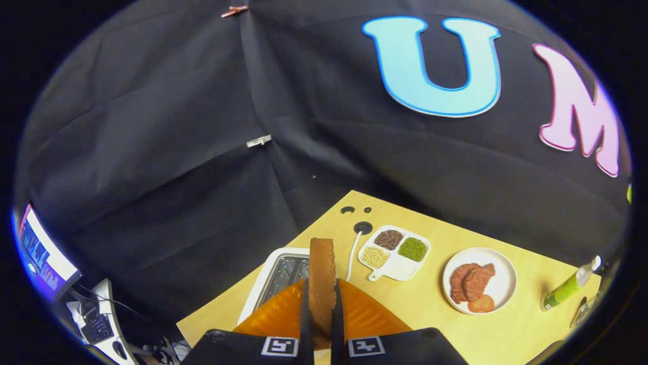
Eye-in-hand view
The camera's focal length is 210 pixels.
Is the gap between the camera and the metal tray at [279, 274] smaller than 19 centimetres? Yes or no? No
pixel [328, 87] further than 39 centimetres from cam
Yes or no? Yes
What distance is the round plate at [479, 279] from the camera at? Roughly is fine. 33 centimetres
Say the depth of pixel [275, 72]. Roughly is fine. 74 centimetres
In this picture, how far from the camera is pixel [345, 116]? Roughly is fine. 66 centimetres
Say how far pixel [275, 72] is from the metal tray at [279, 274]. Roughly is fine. 82 centimetres
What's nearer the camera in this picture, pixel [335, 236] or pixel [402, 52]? Pixel [402, 52]
